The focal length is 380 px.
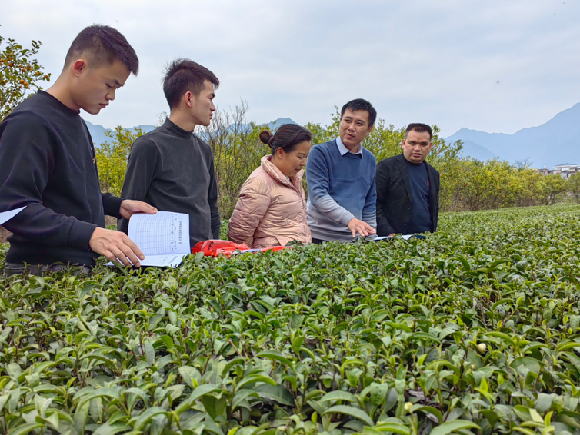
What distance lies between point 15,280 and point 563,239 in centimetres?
334

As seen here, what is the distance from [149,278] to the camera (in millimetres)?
1603

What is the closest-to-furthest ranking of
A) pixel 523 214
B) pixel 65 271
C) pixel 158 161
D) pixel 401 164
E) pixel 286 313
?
1. pixel 286 313
2. pixel 65 271
3. pixel 158 161
4. pixel 401 164
5. pixel 523 214

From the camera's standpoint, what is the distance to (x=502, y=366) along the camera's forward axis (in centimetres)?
89

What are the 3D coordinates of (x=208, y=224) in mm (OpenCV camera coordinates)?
(-617, 56, 2886)

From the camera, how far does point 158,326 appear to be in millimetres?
1181

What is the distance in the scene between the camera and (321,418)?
76 cm

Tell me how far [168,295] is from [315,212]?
7.92 ft

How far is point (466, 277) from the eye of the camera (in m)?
1.71

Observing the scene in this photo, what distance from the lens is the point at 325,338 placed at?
1049mm

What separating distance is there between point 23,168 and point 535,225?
163 inches

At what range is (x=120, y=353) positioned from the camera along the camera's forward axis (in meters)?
0.98

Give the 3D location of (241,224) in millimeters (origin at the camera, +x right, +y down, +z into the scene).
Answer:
(-390, 52, 3033)

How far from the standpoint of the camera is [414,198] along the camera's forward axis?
13.3ft

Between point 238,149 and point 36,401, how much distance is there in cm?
1136

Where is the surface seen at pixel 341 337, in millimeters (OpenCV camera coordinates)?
(144, 332, 1052)

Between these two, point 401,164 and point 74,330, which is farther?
point 401,164

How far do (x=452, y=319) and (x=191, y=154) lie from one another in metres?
2.19

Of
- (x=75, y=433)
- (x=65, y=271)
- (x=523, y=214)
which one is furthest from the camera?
(x=523, y=214)

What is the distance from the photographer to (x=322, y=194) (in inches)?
134

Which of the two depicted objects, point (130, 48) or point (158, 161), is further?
point (158, 161)

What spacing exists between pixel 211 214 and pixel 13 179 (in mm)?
1680

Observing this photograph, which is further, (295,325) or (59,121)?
(59,121)
